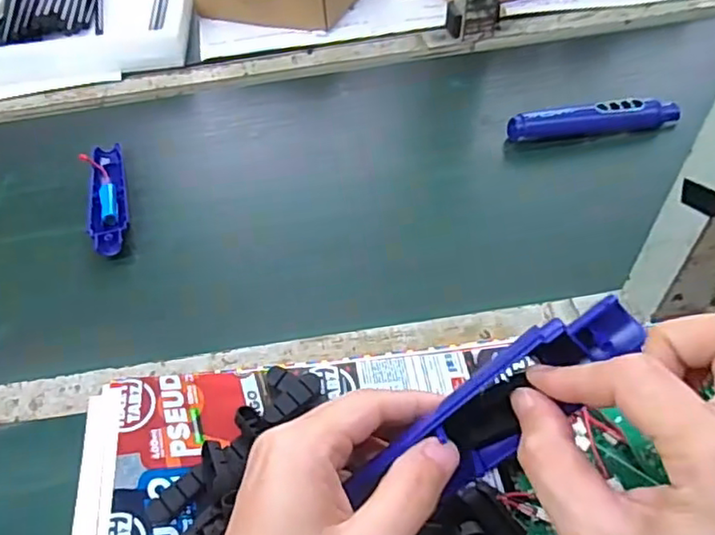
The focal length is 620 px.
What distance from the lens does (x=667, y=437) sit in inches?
8.31

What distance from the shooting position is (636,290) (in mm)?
518

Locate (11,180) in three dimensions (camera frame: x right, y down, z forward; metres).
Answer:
(-0.389, -0.098, 0.655)

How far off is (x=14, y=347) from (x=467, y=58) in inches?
25.03

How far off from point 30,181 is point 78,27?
27.9cm

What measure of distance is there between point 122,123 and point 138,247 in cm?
22.8

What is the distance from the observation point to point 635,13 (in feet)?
2.768

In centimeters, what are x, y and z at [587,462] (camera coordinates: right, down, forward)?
(8.0, 7.0, 23.8)

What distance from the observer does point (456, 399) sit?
0.267 m

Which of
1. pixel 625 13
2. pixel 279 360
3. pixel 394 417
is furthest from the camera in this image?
pixel 625 13

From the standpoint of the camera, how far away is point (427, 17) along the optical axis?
835mm

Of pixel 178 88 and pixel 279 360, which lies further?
pixel 178 88

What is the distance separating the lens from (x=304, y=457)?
0.242 metres

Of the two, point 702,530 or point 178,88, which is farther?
point 178,88

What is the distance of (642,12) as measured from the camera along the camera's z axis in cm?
84.9

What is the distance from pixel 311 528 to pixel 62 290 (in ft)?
1.496

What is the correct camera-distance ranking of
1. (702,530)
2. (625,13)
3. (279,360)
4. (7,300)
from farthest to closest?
(625,13), (7,300), (279,360), (702,530)

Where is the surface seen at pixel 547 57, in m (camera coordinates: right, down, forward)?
(0.237, -0.269, 0.837)

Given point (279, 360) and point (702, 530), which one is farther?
point (279, 360)

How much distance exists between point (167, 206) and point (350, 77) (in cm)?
30.8

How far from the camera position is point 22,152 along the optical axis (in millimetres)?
685

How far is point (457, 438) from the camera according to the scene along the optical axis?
0.284m

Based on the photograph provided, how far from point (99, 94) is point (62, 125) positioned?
2.58 inches
